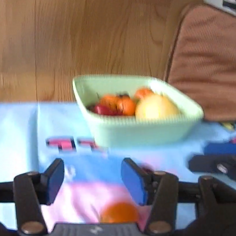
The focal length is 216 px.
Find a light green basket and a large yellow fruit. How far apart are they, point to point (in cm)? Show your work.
Light green basket: at (136, 137), depth ≈ 26.2 cm
Large yellow fruit: at (157, 108), depth ≈ 27.7 cm
Difference in the image plane ≈ 4.7 cm
Depth difference = 27.7 - 26.2 = 1.5 cm
Total distance = √(difference in the image plane² + depth difference²) = √(4.7² + 1.5²) = 4.9 cm
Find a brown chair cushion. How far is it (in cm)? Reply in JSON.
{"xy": [220, 65], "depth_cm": 47.4}
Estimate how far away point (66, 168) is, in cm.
23.5
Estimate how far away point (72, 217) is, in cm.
17.7
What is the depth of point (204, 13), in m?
0.40
